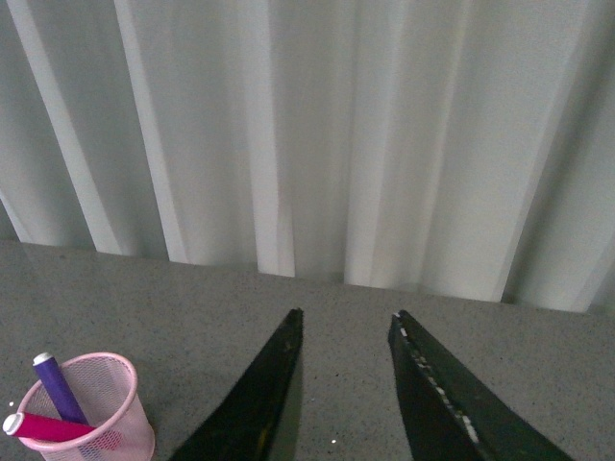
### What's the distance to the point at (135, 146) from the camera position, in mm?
605 mm.

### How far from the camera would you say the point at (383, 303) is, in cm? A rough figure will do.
57 cm.

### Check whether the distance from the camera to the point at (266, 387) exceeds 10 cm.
No.

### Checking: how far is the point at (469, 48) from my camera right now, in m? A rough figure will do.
0.44 m.

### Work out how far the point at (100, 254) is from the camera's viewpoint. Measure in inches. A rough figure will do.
27 in.

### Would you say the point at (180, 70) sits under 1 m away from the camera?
Yes.

